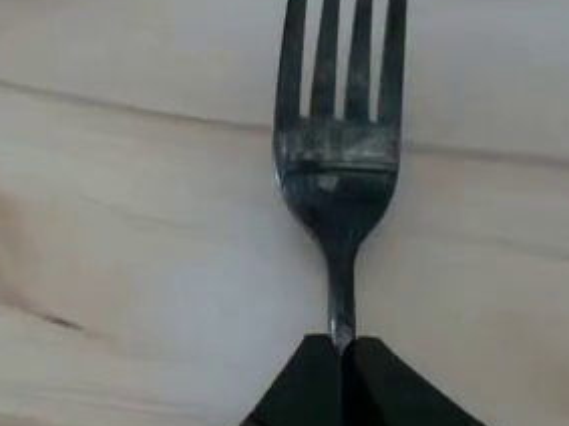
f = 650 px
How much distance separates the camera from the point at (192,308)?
roughly 12.5 cm
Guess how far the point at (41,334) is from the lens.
roughly 12.5 cm
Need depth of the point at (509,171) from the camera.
roughly 13.1 cm
